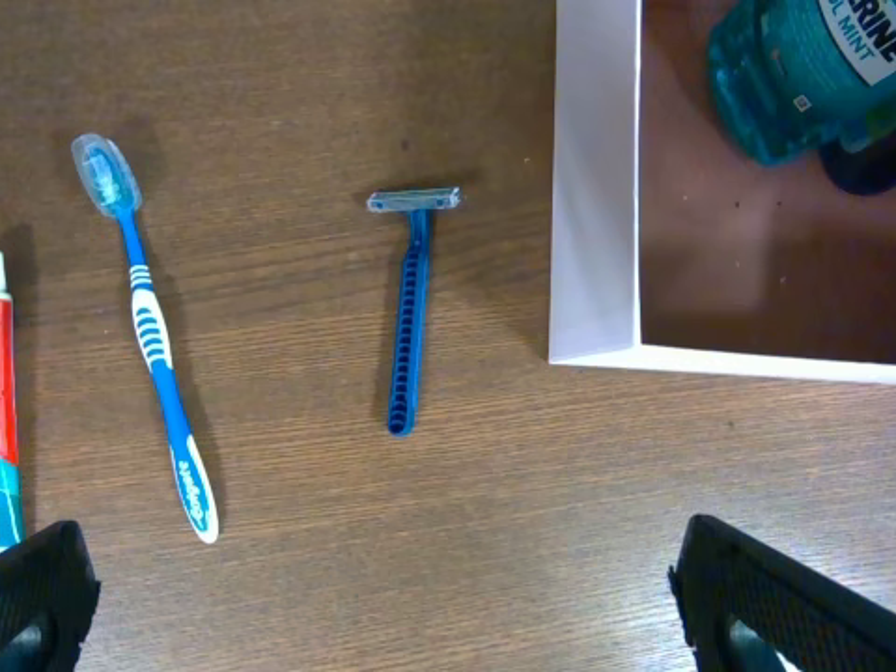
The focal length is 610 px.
Relative to the TCP, is the bottle at (812, 58) off to the right?
A. No
B. Yes
Answer: B
By how much should the gripper move forward to bring its tips level with the bottle at (812, 58)?
A. 20.1 cm
B. 13.5 cm
Answer: A
From the wrist camera's point of view, how high or low is the bottle at (812, 58) relative to the gripper's aim?
A. down 6.7 cm
B. up 6.7 cm
Answer: B
